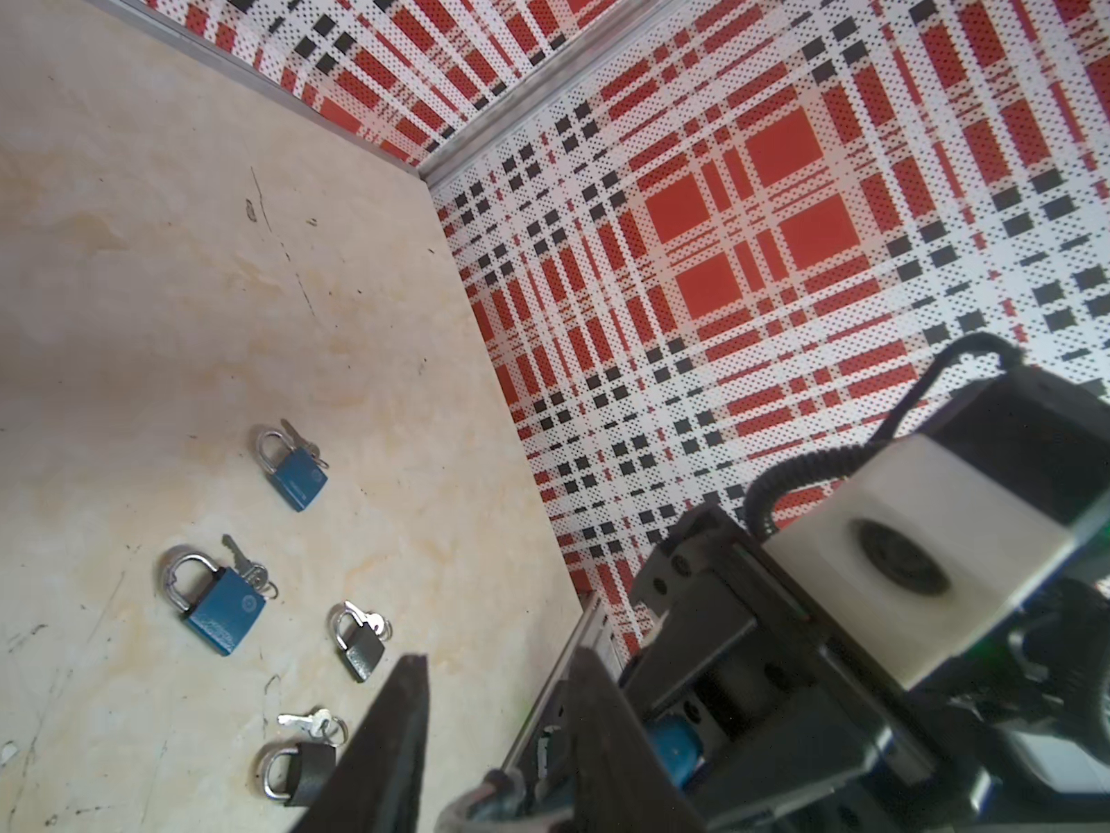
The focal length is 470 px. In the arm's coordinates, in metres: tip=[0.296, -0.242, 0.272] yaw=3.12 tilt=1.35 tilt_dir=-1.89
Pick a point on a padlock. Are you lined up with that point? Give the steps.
Padlock: pixel (225, 611)
Going straight down, the gripper lands at: (26, 797)
Offset right in the image ~ 0.049 m
Offset up in the image ~ 0.088 m
Image right, in the arm's axes = (cos(yaw), sin(yaw)) = (cos(3.12), sin(3.12)) = (-1.000, 0.022)
Image up, in the arm's axes = (-sin(yaw), cos(yaw)) = (-0.022, -1.000)
Move = offset right * image right + offset up * image up = 0.049 * (-1.000, 0.022) + 0.088 * (-0.022, -1.000) = (-0.051, -0.087) m
Target = tip + move = (0.296, -0.242) + (-0.051, -0.087) = (0.245, -0.329) m
Length of the move = sqrt((-0.051)**2 + (-0.087)**2) = 0.101 m
Lined up (within 0.02 m)? 0.101 >= 0.02, so no
